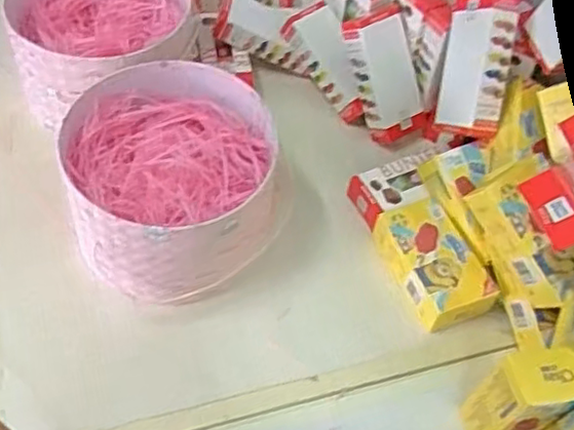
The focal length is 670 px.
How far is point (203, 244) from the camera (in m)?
0.656
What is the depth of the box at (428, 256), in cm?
74.7
